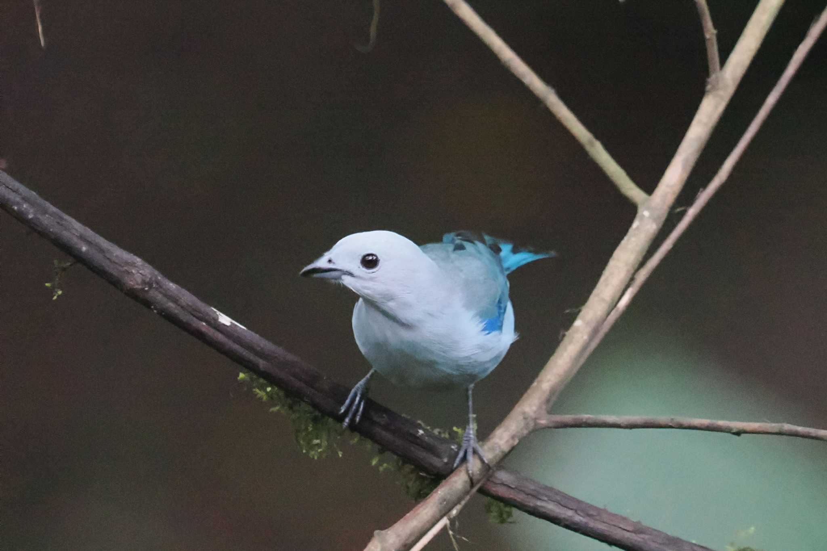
Question: Depth estimate for the perching bird at column 427, row 310, please. (Unit: cm)
Answer: 39.4

